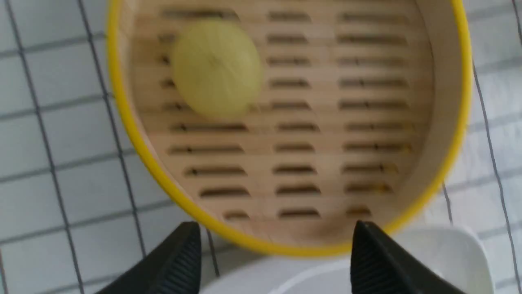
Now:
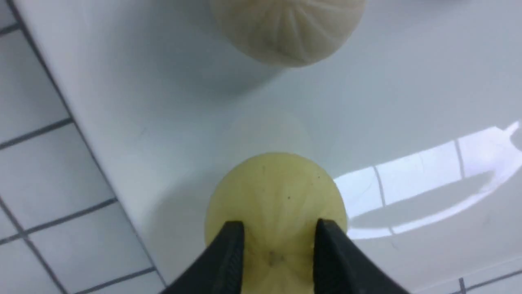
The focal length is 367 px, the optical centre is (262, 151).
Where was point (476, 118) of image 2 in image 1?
out of view
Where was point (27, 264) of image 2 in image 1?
out of view
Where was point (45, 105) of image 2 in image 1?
out of view
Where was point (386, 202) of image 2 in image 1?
out of view
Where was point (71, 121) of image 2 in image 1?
out of view
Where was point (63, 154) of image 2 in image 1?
out of view
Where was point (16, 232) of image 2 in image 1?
out of view
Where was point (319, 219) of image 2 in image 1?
on the gripper
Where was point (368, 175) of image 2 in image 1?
out of view
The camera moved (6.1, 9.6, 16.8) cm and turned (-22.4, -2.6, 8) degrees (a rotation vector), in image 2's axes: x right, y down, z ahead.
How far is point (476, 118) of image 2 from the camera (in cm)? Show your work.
Same point in image 1: out of view, so can't triangulate
Estimated depth ≈ 16.5 cm
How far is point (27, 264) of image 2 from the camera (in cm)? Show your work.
Same point in image 1: out of view, so can't triangulate
Estimated depth ≈ 18.1 cm
